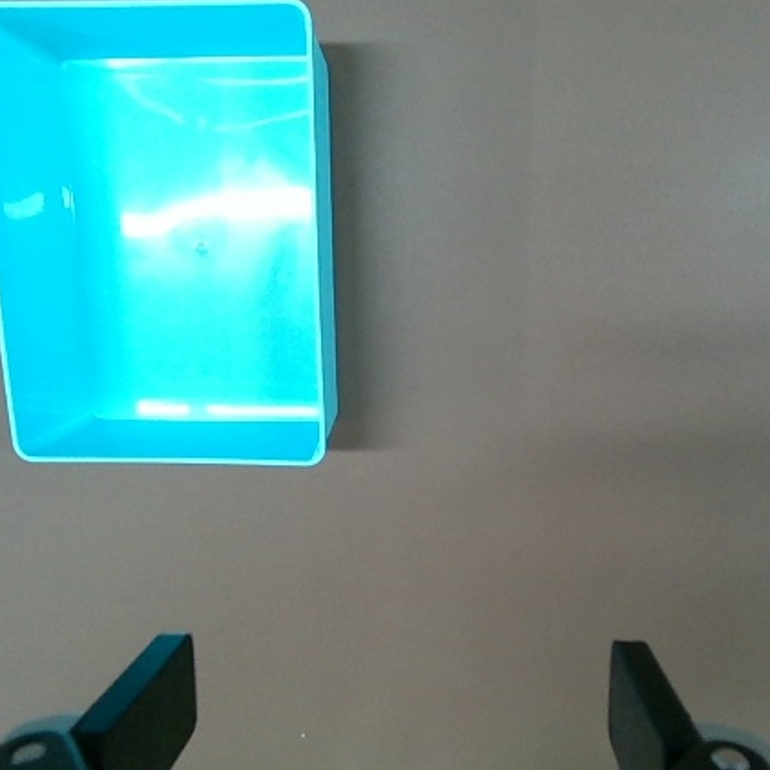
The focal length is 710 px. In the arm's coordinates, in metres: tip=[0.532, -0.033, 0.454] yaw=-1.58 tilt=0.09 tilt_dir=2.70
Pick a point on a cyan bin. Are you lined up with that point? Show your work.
Cyan bin: pixel (318, 207)
Where the gripper would land: (456, 393)
Offset right in the picture ≈ -0.097 m
Offset up in the picture ≈ 0.150 m
Picture right, in the arm's axes = (cos(yaw), sin(yaw)) = (cos(-1.58), sin(-1.58)) = (-0.009, -1.000)
Picture up, in the arm's axes = (-sin(yaw), cos(yaw)) = (1.000, -0.009)
Move = offset right × picture right + offset up × picture up = -0.097 × (-0.009, -1.000) + 0.150 × (1.000, -0.009) = (0.151, 0.096) m
Target = tip + move = (0.532, -0.033) + (0.151, 0.096) = (0.683, 0.063) m
Distance to move = √(0.151² + 0.096²) = 0.179 m
Lined up (within 0.02 m)? 0.179 ≥ 0.02, so no
